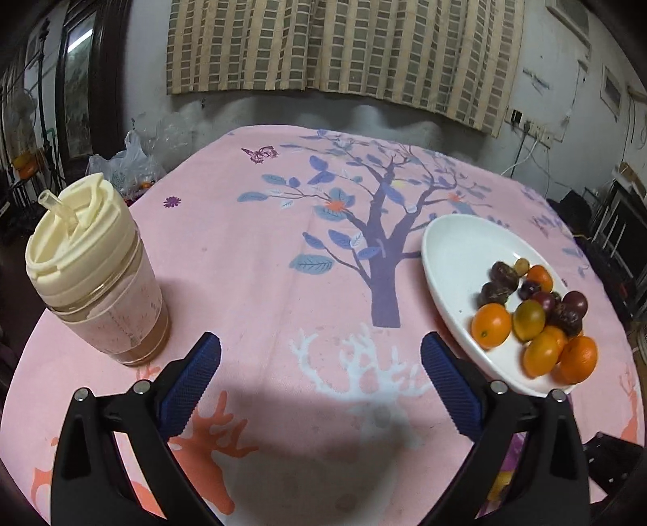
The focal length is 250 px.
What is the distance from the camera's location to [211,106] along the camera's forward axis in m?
0.877

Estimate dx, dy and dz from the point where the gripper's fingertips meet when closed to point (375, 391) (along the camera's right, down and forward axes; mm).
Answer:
(40, 54, 27)

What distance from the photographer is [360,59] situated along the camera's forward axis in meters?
0.632

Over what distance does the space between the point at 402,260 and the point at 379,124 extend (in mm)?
873

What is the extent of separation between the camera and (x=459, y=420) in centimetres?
6.6

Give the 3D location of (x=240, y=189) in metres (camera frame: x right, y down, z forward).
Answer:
(-0.108, -0.105, 0.317)

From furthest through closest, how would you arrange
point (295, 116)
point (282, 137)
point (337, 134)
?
1. point (295, 116)
2. point (337, 134)
3. point (282, 137)

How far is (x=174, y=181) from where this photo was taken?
1.044 feet

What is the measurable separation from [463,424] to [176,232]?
0.292 m

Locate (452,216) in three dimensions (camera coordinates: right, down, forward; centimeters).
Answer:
(16.8, -6.3, 27.9)

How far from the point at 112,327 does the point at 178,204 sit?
0.222 metres

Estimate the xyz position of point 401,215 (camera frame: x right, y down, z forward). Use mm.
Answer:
(110, -70, 320)

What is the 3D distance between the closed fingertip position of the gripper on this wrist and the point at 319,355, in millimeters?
53

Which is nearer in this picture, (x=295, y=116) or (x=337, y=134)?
(x=337, y=134)

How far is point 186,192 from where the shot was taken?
11.80 inches

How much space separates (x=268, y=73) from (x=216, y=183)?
0.661 m

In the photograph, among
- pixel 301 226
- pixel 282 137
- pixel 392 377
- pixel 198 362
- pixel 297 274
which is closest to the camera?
pixel 198 362

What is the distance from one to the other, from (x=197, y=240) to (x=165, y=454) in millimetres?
232

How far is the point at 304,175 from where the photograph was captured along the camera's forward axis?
0.366 metres

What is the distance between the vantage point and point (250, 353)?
0.167 meters

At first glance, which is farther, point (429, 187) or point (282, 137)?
point (282, 137)

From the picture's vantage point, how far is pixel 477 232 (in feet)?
0.941

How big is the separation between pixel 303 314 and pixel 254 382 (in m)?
0.069

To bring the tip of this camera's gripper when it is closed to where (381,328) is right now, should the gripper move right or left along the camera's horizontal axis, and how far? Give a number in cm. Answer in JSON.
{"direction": "right", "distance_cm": 5.0}

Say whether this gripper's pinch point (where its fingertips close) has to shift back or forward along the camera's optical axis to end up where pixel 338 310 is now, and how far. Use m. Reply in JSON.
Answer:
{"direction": "forward", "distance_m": 0.074}

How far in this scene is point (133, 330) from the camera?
0.387 feet

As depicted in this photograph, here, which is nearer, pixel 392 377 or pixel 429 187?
pixel 392 377
